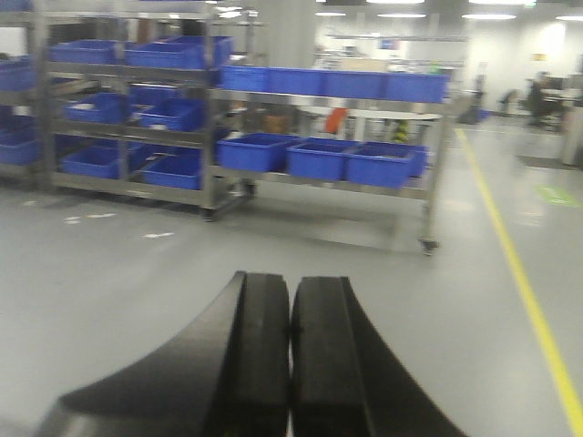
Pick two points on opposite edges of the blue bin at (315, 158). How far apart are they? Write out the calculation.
Actual span ≈ 36.5 cm
Endpoints: (287, 156), (344, 161)
Span in pixels = √((344 − 287)² + (161 − 156)²) = 57 px
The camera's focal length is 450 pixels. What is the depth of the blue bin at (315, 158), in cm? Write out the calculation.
Distance = focal length × actual span ÷ span in pixels = 450 × 36.5 ÷ 57 = 288.2 cm
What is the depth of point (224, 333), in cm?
8.4
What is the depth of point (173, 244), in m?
2.602
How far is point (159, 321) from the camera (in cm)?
180.6
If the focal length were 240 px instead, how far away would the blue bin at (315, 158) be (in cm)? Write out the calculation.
Distance = focal length × actual span ÷ span in pixels = 240 × 36.5 ÷ 57 = 153.7 cm
